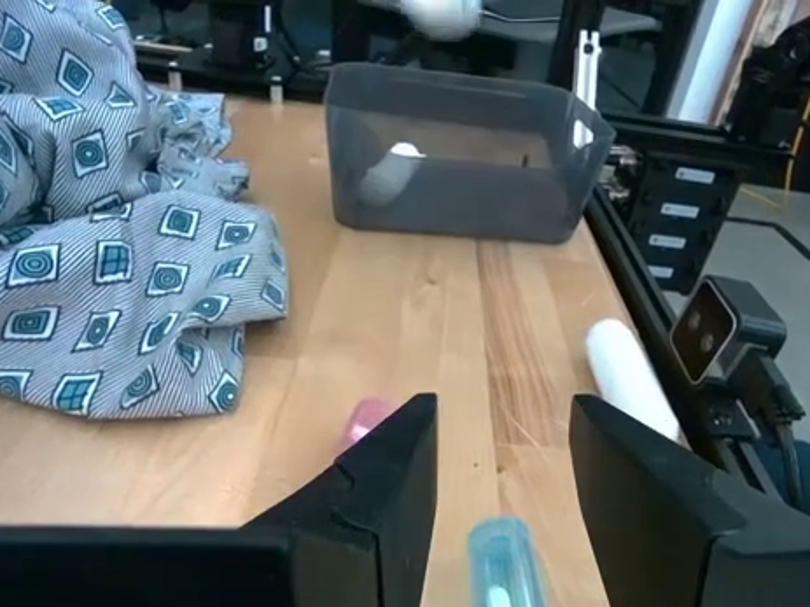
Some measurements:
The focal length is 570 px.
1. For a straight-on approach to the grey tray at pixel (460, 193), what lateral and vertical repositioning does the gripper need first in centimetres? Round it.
left 0 cm; up 1 cm
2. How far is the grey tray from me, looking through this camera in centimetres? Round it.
35 cm
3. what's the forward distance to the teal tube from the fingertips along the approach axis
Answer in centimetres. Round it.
4 cm
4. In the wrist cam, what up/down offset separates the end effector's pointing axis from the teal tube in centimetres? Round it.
down 8 cm
